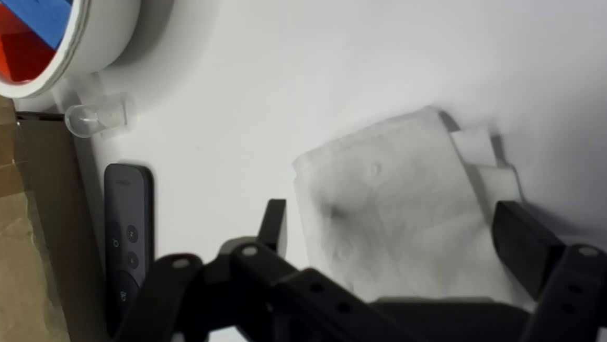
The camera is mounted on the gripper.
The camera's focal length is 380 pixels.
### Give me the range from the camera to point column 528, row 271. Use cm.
13.1 cm.

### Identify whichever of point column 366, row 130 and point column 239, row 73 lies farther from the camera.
Point column 239, row 73.

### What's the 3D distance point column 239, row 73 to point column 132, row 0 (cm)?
8.8 cm.

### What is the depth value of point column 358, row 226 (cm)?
17.5 cm.

